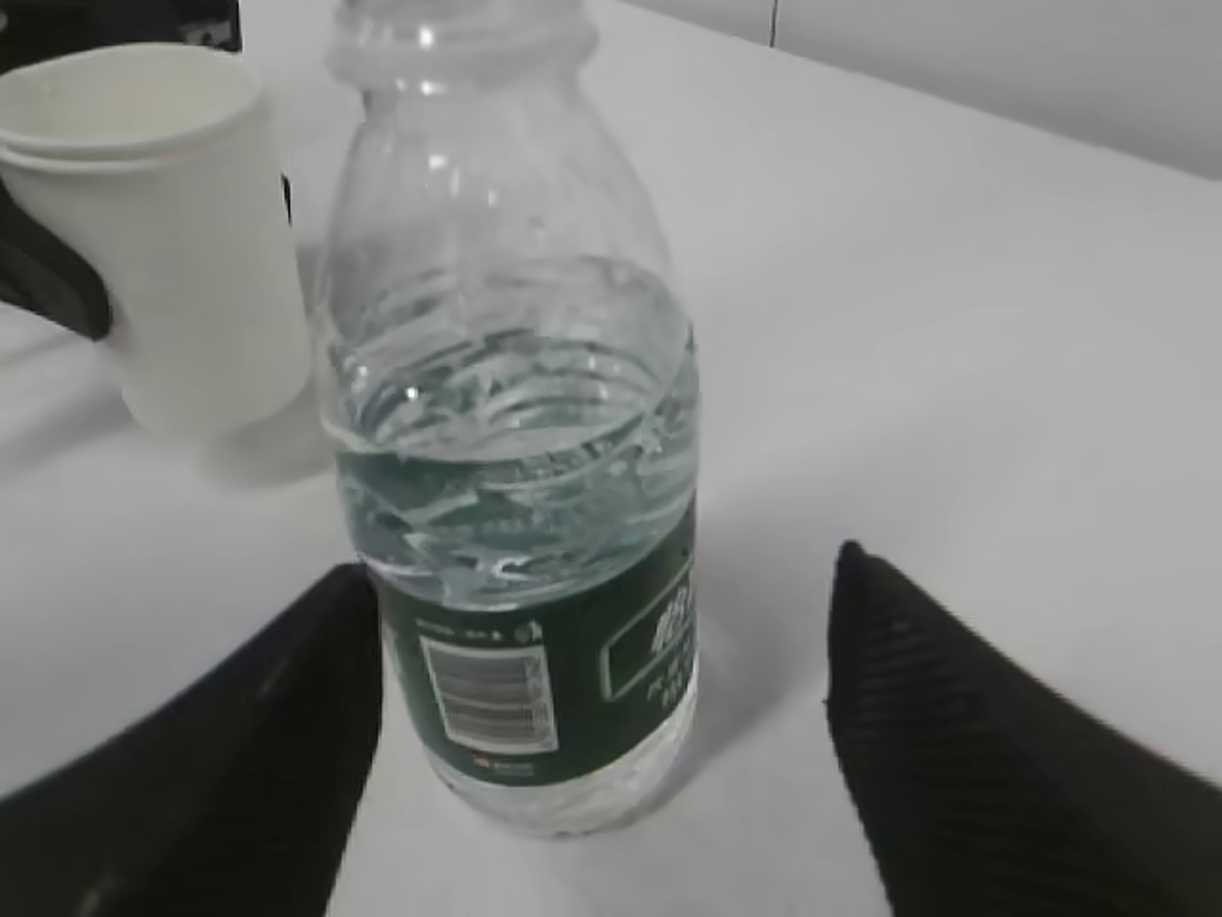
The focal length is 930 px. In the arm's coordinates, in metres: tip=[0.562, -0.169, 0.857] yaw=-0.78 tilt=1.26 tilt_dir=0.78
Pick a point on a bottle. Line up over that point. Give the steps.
Bottle: pixel (516, 497)
Where the gripper would land: (596, 911)
Error right in the image ≈ -0.013 m
Error up in the image ≈ 0.023 m
Image right, in the arm's axes = (cos(yaw), sin(yaw)) = (cos(-0.78), sin(-0.78)) = (0.711, -0.703)
Image up, in the arm's axes = (-sin(yaw), cos(yaw)) = (0.703, 0.711)
Move = error right · image right + error up · image up = -0.013 · (0.711, -0.703) + 0.023 · (0.703, 0.711) = (0.007, 0.025) m
Target = tip + move = (0.562, -0.169) + (0.007, 0.025) = (0.569, -0.144) m
Distance to move = √(0.007² + 0.025²) = 0.026 m
Lined up before the move (within 0.02 m)? 0.026 ≥ 0.02, so no
